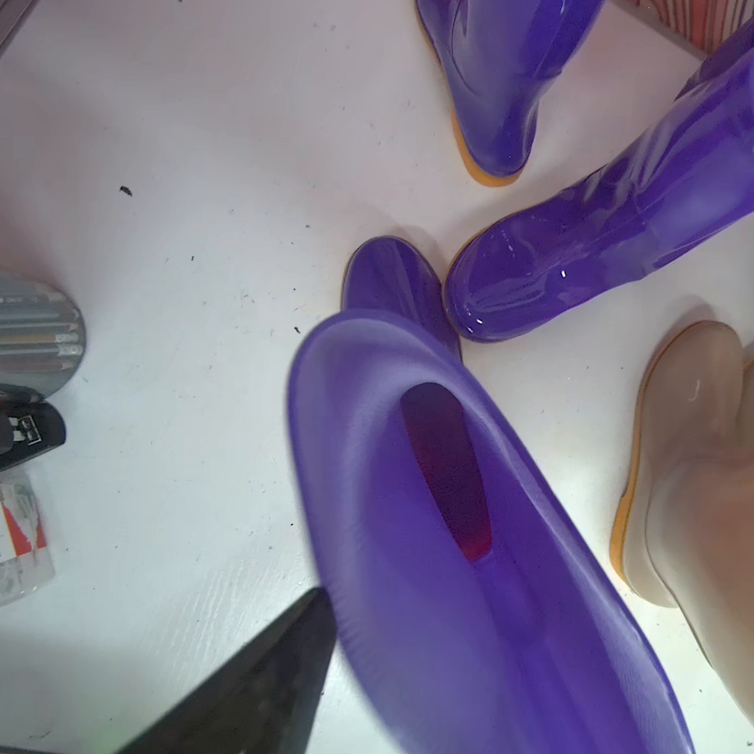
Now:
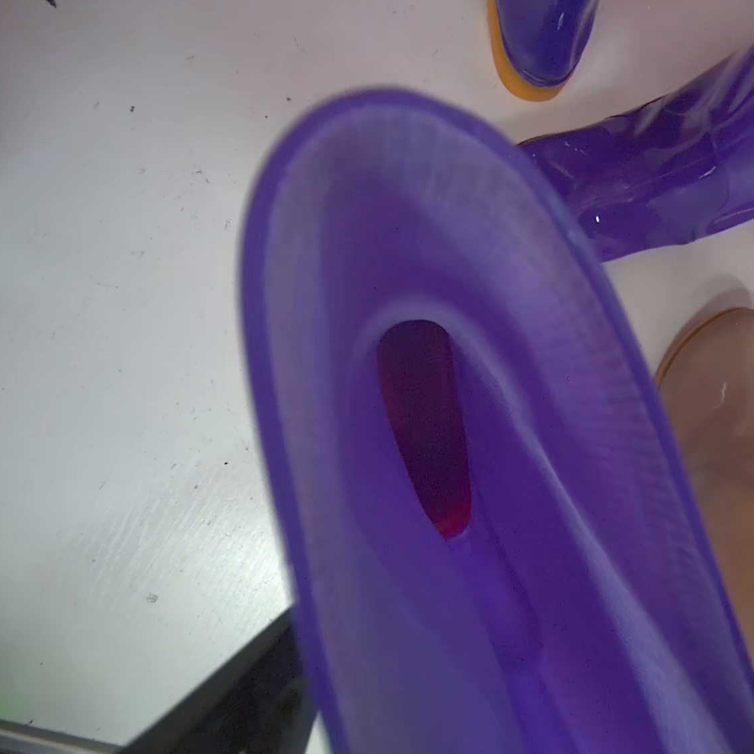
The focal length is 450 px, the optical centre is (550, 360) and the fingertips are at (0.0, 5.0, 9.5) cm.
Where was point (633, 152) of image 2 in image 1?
[582, 218]
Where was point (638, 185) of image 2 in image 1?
[590, 243]
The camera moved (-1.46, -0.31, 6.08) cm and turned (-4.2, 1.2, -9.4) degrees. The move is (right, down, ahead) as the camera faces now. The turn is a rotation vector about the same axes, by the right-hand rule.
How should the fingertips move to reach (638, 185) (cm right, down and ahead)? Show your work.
Same point in image 1: (590, 243)
Lens distortion: small
Corrected for the turn = (590, 243) rotated by (4.2, -1.2, 9.4) degrees = (603, 215)
Disparity in x = 603 - 638 = -35 px
Pixels from centre = 603 - 550 = 53 px
Depth = (focal length * move right - pixels from centre * move ahead) / disparity = (450 * (-1.46) - 53 * 6.08) / (-35) = (-657 - 322.24) / (-35) = -979.24 / (-35) = 28.0 cm
Right of the camera ~ 5.5 cm
Down from the camera ~ -10.2 cm
Offset = (right, down, depth) - fingertips = (5.5, -10.2, 28.0) - (0.0, 5.0, 9.5) = (5.5, -15.2, 18.5) cm
Between the fingers? no
